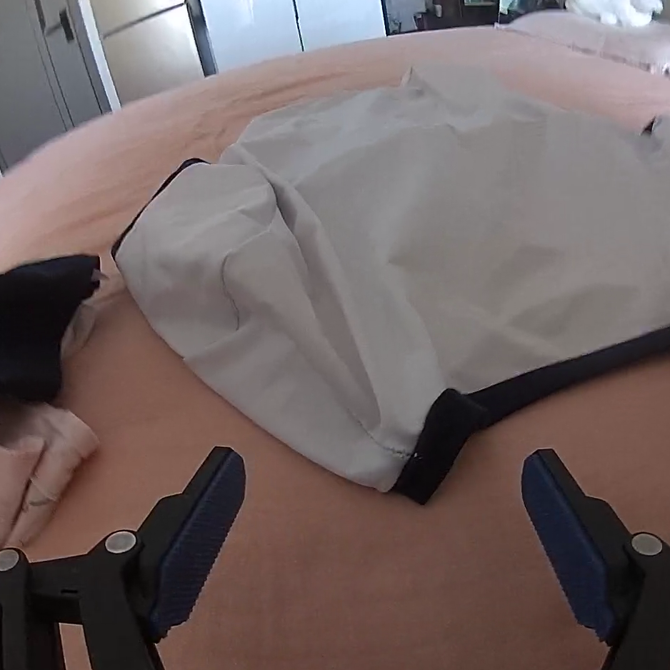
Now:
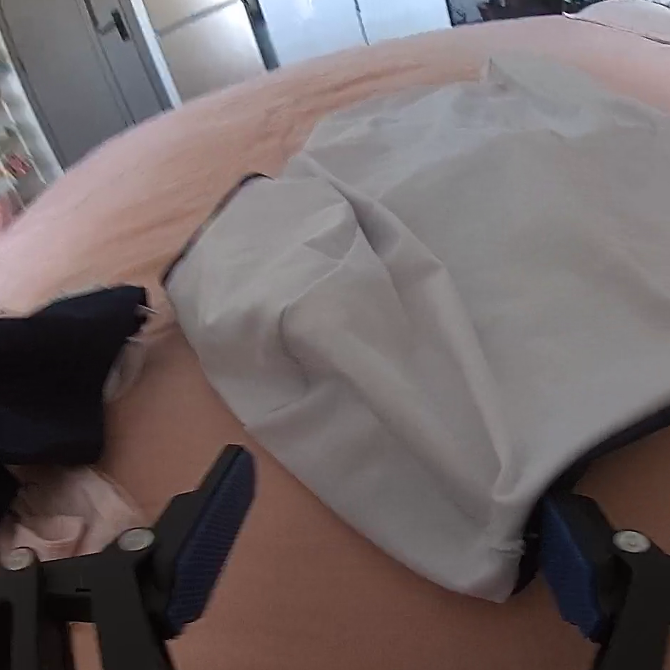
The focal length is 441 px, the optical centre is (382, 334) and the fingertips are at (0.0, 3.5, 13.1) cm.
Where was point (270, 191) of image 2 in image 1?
[207, 172]
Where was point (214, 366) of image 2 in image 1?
[158, 312]
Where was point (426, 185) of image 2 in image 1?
[336, 172]
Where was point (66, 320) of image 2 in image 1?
[33, 276]
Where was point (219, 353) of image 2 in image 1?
[163, 301]
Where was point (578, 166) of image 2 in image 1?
[467, 155]
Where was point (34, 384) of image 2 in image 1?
[4, 332]
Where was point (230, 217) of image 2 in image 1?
[174, 191]
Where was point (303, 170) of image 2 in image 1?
[236, 158]
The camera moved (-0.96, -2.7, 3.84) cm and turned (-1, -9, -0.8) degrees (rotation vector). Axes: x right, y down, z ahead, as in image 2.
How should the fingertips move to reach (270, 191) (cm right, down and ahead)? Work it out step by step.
Match in image 1: (207, 172)
Lens distortion: too large to triangulate
Depth ~ 21.5 cm
Right of the camera ~ -5.8 cm
Down from the camera ~ -7.4 cm
Offset = (right, down, depth) - fingertips = (-5.8, -7.4, 21.5) - (0.0, 3.5, 13.1) = (-5.8, -10.9, 8.4) cm
Between the fingers? no
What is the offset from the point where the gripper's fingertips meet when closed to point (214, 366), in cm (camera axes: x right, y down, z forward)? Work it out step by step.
Match in image 1: (158, 312)
Lens distortion: large, but it has little effect on this depth
Corrected for the turn = (158, 312) rotated by (1, 9, 0.8) degrees = (239, 303)
Disparity in y = 303 - 366 = -63 px
Pixels from centre = 303 - 334 = -31 px
Depth = (focal length * move down - pixels from centre * move ahead) / disparity = (441 * (-2.7) - (-31) * 3.84) / (-63) = (-1190.7 - (-119.04)) / (-63) = -1071.66 / (-63) = 17.0 cm
Right of the camera ~ -6.8 cm
Down from the camera ~ 1.3 cm
Offset = (right, down, depth) - fingertips = (-6.8, 1.3, 17.0) - (0.0, 3.5, 13.1) = (-6.8, -2.2, 3.9) cm
Between the fingers? no
